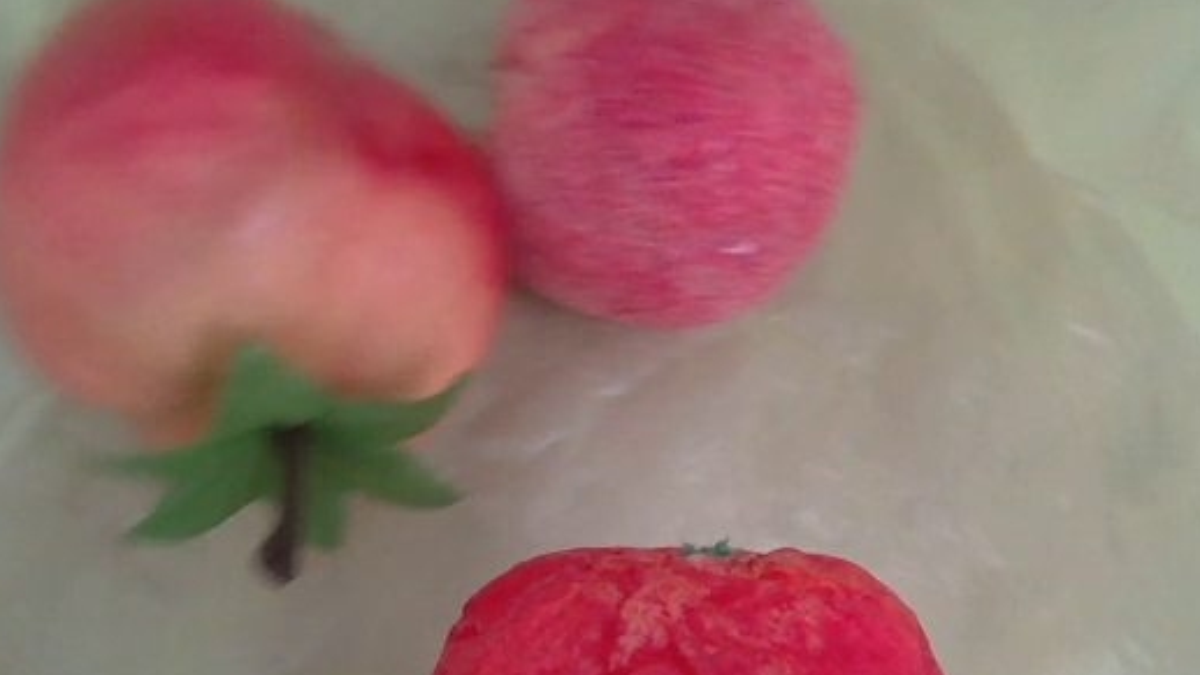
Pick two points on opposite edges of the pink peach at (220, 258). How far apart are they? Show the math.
True span ~ 5.2 cm
Edge pixels: (115, 409), (361, 60)
Span in the image = sqrt((361 - 115)**2 + (409 - 60)**2) = 427 px
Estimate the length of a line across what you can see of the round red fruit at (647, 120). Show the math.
True span ~ 5.0 cm
Edge pixels: (492, 105), (855, 142)
Span in the image = sqrt((855 - 492)**2 + (142 - 105)**2) = 365 px
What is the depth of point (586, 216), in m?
0.116
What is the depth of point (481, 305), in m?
0.123
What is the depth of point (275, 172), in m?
0.098
